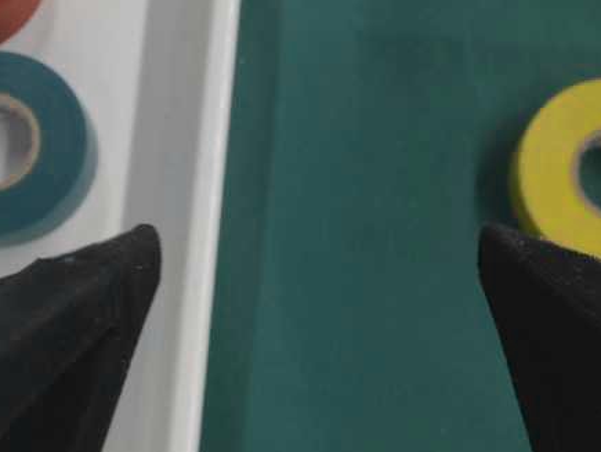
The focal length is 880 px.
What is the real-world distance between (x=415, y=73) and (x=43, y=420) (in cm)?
24.6

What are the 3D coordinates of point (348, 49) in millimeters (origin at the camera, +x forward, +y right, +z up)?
(347, 19, 70)

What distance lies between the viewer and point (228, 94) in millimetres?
301

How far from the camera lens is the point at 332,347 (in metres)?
0.323

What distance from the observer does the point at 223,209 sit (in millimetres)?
333

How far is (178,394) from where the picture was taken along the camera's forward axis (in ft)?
0.918

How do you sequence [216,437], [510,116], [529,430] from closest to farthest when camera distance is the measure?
[529,430]
[216,437]
[510,116]

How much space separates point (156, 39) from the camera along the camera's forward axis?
34.4cm

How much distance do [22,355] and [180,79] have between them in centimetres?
24.4

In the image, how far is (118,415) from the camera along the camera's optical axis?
31.5cm

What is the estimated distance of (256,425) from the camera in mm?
317

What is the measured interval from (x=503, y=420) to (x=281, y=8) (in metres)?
0.180

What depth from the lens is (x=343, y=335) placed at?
32.4 centimetres

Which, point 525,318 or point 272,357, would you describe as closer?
point 525,318

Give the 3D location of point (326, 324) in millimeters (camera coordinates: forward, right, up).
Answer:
(325, 10, -36)

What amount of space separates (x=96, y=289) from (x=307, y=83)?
0.227 m

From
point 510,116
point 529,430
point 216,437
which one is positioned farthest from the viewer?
point 510,116

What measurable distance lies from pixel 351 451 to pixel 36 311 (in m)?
0.222

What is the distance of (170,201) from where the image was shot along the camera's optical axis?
318 millimetres

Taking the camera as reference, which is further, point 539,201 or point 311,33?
point 311,33

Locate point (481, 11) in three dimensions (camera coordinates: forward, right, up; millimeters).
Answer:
(351, 73, 86)

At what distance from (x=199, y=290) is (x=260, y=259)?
0.049 m
